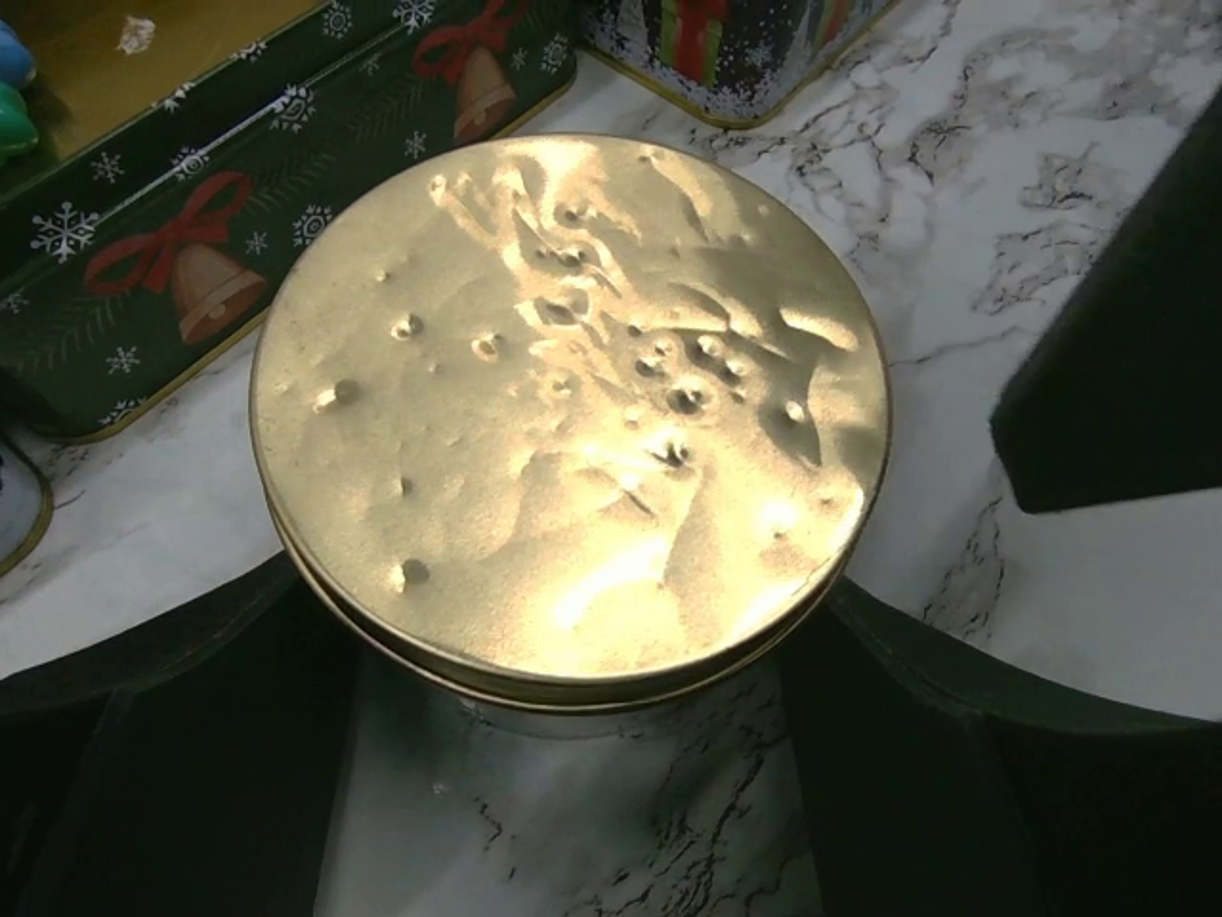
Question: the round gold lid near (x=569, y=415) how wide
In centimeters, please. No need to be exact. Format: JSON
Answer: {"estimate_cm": 8}

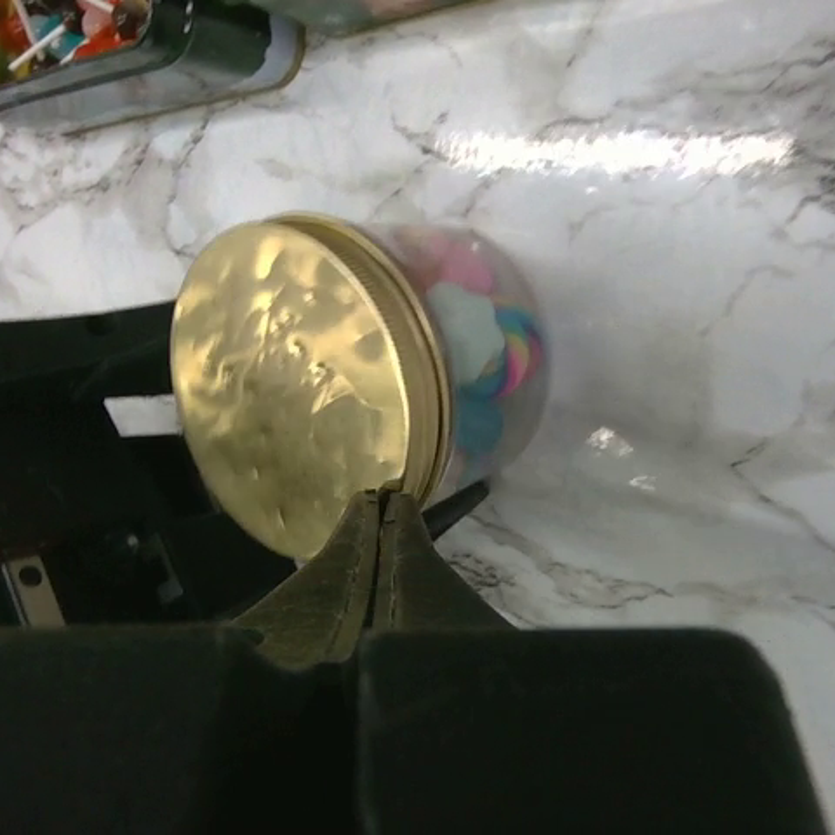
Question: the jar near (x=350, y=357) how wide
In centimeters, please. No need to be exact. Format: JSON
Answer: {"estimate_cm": 7}

